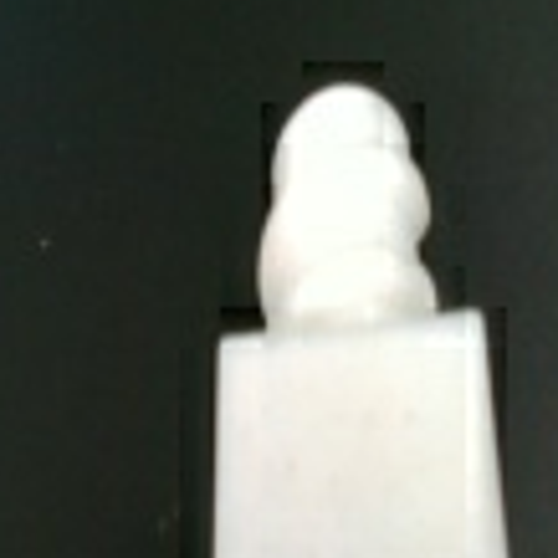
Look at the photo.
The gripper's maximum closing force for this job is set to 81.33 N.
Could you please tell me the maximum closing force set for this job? 81.33 N
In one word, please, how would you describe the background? Dark
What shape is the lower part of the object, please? It is block-like, with straight sides and a flat top edge.
Need depth of the point @ (366,545) from the camera. 7.7 cm.
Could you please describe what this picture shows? A white object with a rounded, bulging top on a straight-sided block-like base is seen against a dark, nearly black background.
